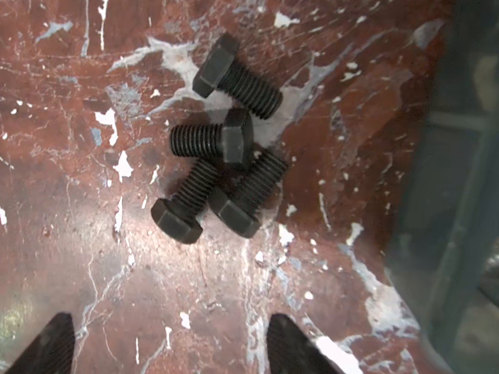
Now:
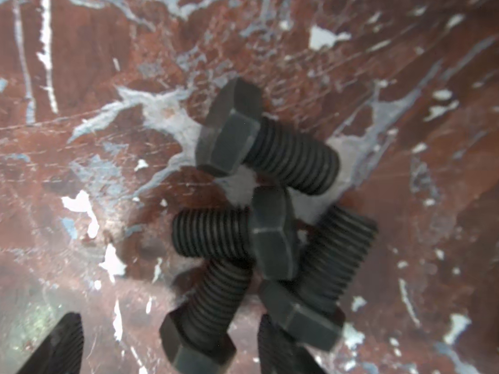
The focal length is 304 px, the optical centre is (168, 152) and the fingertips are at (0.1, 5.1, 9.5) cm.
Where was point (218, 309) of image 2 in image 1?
[194, 192]
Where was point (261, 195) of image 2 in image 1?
[231, 114]
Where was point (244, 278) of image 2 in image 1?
[215, 172]
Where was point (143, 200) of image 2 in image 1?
[152, 120]
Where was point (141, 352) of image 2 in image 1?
[133, 242]
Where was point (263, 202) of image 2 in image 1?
[231, 117]
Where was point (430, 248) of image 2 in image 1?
[340, 171]
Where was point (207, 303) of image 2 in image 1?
[188, 187]
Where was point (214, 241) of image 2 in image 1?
[198, 146]
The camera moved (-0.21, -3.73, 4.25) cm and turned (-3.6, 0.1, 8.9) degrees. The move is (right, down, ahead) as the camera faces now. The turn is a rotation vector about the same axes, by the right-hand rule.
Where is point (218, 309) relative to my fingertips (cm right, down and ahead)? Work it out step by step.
Same point in image 1: (194, 192)
Lens distortion: small
Corrected for the turn = (194, 192) rotated by (3.6, -0.1, -8.9) degrees = (198, 168)
Parallax in y = 168 − 309 = -141 px
Pixels from centre = 168 − 152 = 16 px
Depth = (focal length × move down − pixels from centre × move ahead) ÷ parallax = (304 × (-3.73) − 16 × 4.25) ÷ (-141) = (-1133.92 − 68) ÷ (-141) = -1201.92 ÷ (-141) = 8.5 cm
Right of the camera ≈ 1.4 cm
Down from the camera ≈ 4.1 cm
Offset = (right, down, depth) − fingertips = (1.4, 4.1, 8.5) − (0.1, 5.1, 9.5) = (1.3, -1.0, -1.0) cm
Between the fingers? maybe
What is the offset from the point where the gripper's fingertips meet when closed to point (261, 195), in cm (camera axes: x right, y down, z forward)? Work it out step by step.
Same point in image 1: (231, 114)
Lens distortion: small
Corrected for the turn = (231, 114) rotated by (3.6, -0.1, -8.9) degrees = (223, 85)
Parallax in y = 85 − 195 = -110 px
Pixels from centre = 85 − 152 = -67 px
Depth = (focal length × move down − pixels from centre × move ahead) ÷ parallax = (304 × (-3.73) − (-67) × 4.25) ÷ (-110) = (-1133.92 − (-284.75)) ÷ (-110) = -849.17 ÷ (-110) = 7.7 cm
Right of the camera = (x − centre x) × depth ÷ focal length = (261 − 168) × 7.7 ÷ 304 = 2.4 cm
Down from the camera = (y − centre y) × depth ÷ focal length = (195 − 152) × 7.7 ÷ 304 = 1.1 cm
Offset = (right, down, depth) − fingertips = (2.4, 1.1, 7.7) − (0.1, 5.1, 9.5) = (2.3, -4.0, -1.8) cm
Between the fingers? no
